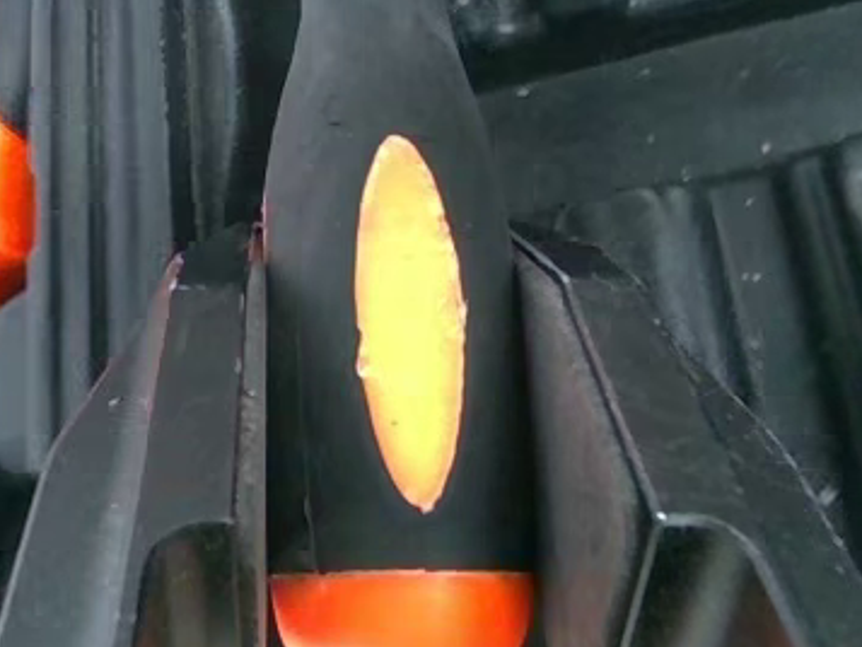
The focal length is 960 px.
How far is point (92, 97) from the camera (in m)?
0.122
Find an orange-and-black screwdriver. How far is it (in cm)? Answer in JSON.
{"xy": [402, 551], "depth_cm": 7.4}
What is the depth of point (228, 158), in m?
0.117
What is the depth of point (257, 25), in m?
0.123
